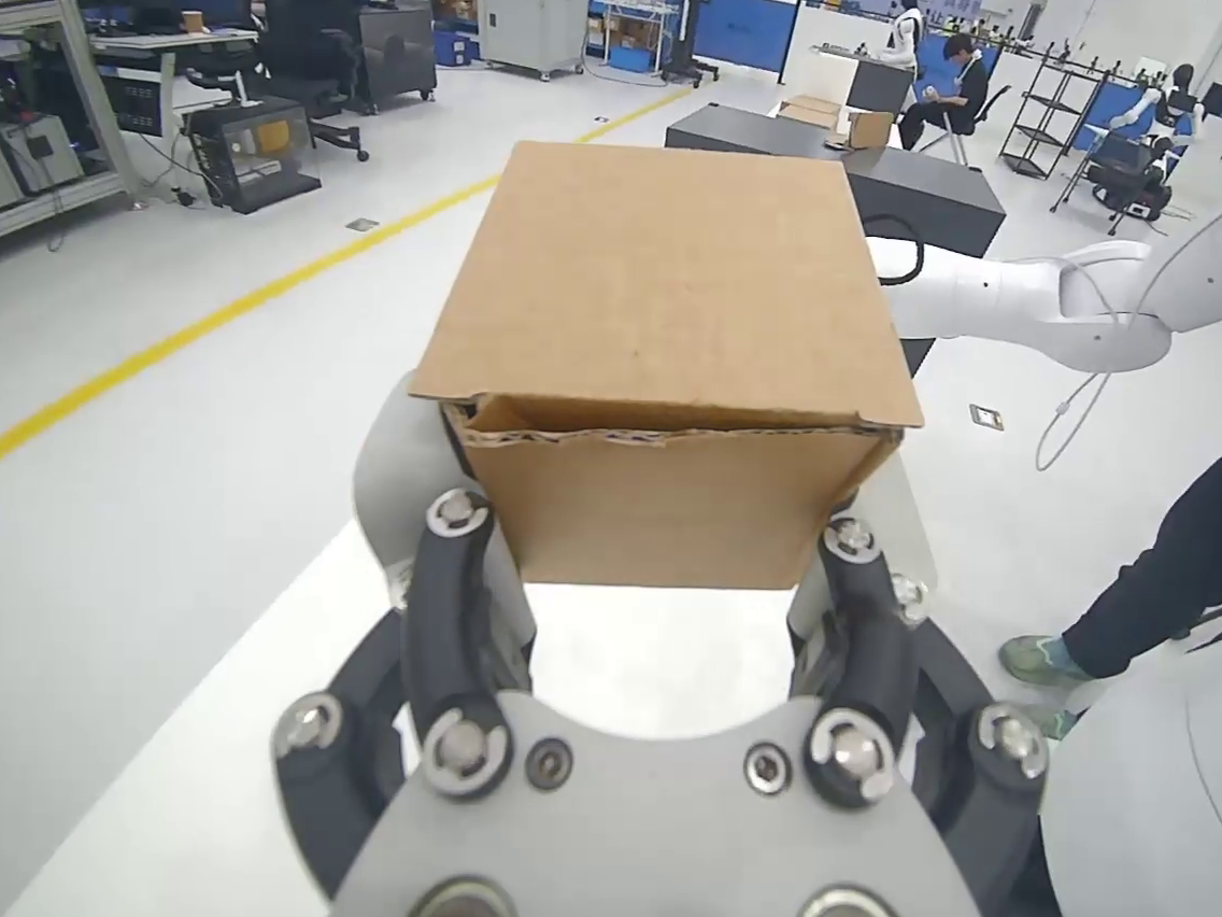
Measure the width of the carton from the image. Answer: 3.1 inches
